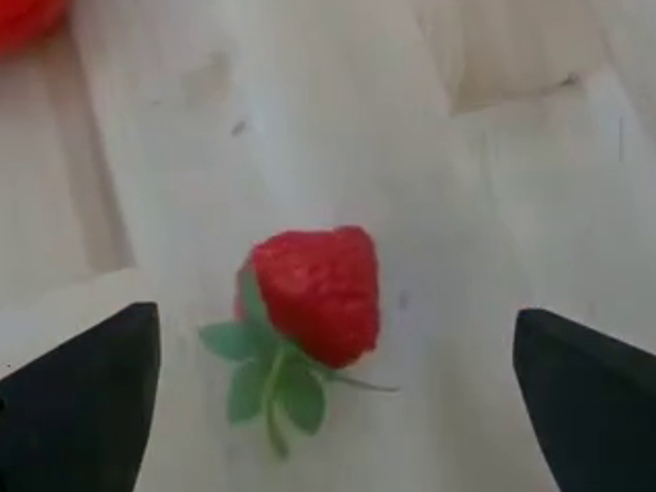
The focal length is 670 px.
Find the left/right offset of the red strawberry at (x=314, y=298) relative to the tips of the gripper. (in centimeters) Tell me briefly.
About 0.3 centimetres left, I think.
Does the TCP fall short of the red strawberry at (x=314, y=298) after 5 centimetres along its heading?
Nope.
